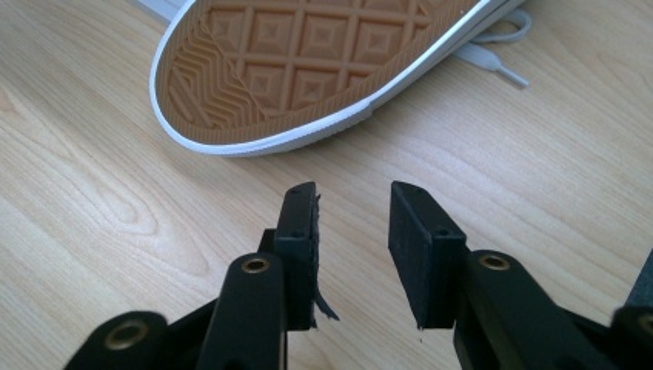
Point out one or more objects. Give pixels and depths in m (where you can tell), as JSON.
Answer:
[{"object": "loose lace", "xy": [496, 62]}, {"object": "sole", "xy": [308, 53], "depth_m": 0.147}]

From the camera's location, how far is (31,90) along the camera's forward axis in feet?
0.659

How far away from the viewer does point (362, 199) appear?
0.596 feet

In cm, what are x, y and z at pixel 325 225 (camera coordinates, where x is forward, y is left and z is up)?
(17.9, 0.0, -2.2)

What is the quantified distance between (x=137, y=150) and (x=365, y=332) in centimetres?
16.0

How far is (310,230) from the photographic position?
0.079m

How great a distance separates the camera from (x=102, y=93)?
0.200 metres

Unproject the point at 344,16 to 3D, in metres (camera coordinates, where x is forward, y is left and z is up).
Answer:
(0.146, -0.008, 0.074)

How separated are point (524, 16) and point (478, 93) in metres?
0.057

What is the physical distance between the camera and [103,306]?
0.171 meters

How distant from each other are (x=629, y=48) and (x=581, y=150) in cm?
7.5

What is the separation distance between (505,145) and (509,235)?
5.0 cm

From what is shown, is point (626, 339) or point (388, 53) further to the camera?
point (388, 53)

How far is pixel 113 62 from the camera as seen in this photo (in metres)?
0.204

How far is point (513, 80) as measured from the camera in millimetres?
195

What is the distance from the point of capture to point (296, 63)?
14.8 cm

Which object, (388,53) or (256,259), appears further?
(388,53)

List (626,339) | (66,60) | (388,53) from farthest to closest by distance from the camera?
(66,60), (388,53), (626,339)
